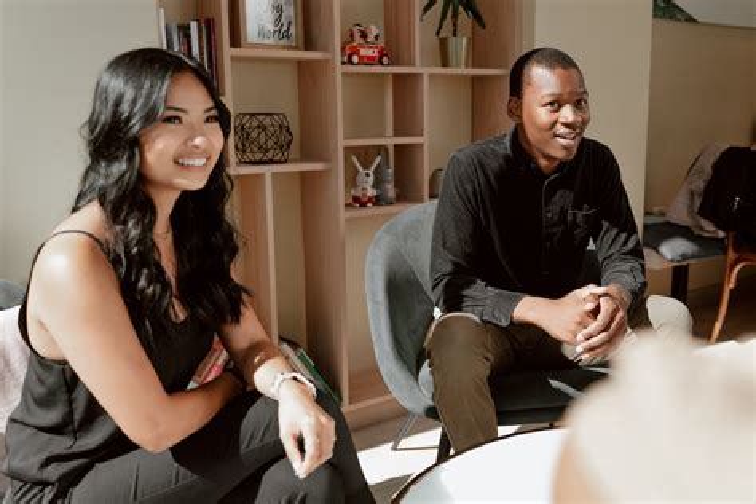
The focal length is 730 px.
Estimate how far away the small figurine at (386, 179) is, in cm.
274.2
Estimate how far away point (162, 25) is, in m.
2.13
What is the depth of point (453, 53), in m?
2.84
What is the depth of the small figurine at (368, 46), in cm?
262.3
